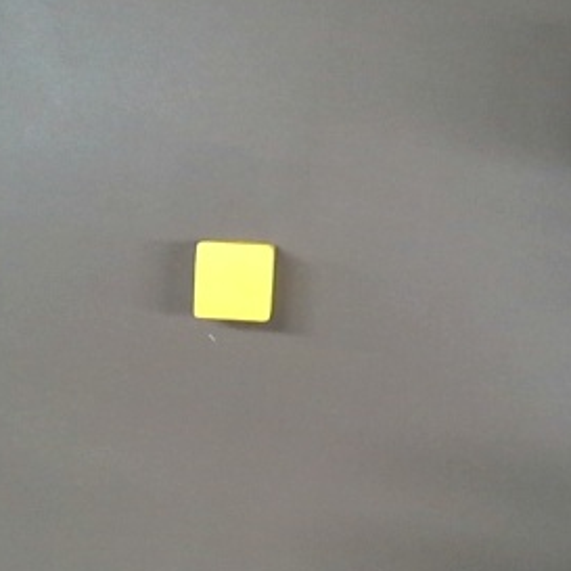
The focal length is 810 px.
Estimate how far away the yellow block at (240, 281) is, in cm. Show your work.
Actual span ≈ 5.1 cm
Edge pixels: (194, 279), (273, 283)
Span in the image = √((273 - 194)² + (283 - 279)²) = 79 px
Depth = focal length · actual span / span in the image = 810 · 5.1 / 79 = 52.3 cm
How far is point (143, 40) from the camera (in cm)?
54.9
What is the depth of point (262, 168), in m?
0.56
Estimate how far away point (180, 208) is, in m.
0.56
